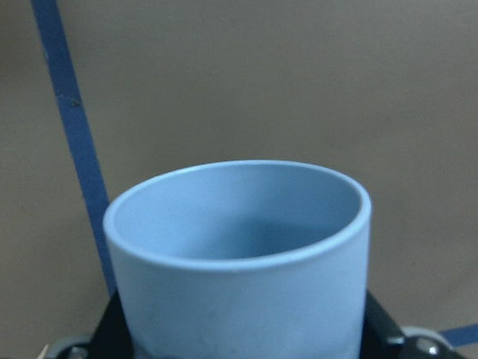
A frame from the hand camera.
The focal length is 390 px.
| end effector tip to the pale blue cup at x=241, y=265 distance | 7 cm. |
